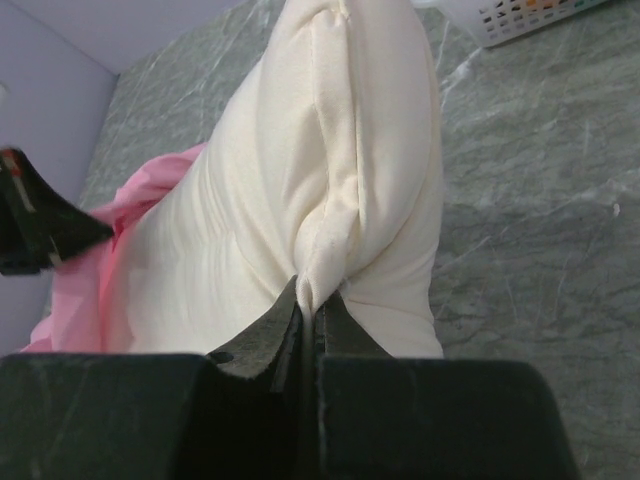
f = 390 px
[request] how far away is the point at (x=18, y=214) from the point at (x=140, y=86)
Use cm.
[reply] 56.5
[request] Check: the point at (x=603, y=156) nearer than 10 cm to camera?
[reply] No
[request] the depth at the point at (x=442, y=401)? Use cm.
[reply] 3.1
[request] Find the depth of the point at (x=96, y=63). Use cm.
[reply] 86.2
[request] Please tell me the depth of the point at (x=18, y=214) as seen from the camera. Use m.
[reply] 0.295
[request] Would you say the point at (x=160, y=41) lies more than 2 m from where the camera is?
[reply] No
